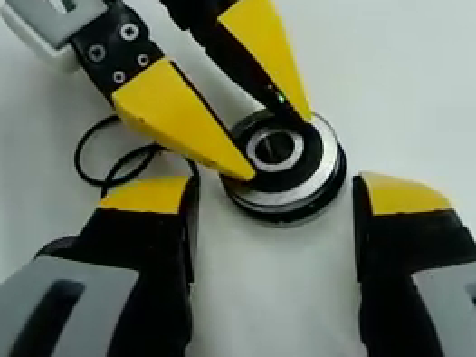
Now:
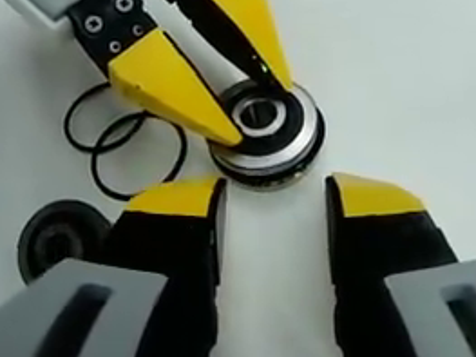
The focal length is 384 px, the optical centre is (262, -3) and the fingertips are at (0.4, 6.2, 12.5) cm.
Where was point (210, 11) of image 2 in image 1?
[223, 38]
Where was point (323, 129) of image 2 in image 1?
[344, 162]
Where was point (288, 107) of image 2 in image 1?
[306, 139]
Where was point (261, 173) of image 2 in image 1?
[277, 209]
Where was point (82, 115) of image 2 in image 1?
[93, 147]
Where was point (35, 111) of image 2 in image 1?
[48, 143]
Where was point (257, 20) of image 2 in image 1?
[273, 47]
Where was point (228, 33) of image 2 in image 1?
[242, 61]
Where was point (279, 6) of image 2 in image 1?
[295, 30]
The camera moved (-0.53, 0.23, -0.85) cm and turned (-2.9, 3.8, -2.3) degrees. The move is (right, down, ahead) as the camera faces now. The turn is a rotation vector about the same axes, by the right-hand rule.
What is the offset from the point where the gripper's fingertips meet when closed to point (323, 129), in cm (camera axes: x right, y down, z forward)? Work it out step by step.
Same point in image 1: (344, 162)
Lens distortion: too large to triangulate
Depth ≈ 13.1 cm
Right of the camera ≈ 2.2 cm
Down from the camera ≈ 4.8 cm
Offset = (right, down, depth) − fingertips = (2.2, 4.8, 13.1) − (0.4, 6.2, 12.5) = (1.8, -1.4, 0.6) cm
Between the fingers? maybe
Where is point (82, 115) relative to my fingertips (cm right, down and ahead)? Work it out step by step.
Same point in image 1: (93, 147)
Lens distortion: large, but it has little effect on this depth
Corrected for the turn = (93, 147) rotated by (2.9, -3.8, 2.3) degrees = (59, 122)
Disparity in x = 59 − 82 = -23 px
Pixels from centre = 59 − 262 = -203 px
Depth = (focal length × move right − pixels from centre × move ahead) ÷ disparity = (384 × (-0.53) − (-203) × (-0.85)) ÷ (-23) = (-203.52 − 172.55) ÷ (-23) = -376.07 ÷ (-23) = 16.4 cm
Right of the camera ≈ -8.7 cm
Down from the camera ≈ 5.7 cm
Offset = (right, down, depth) − fingertips = (-8.7, 5.7, 16.4) − (0.4, 6.2, 12.5) = (-9.1, -0.5, 3.9) cm
Between the fingers? no
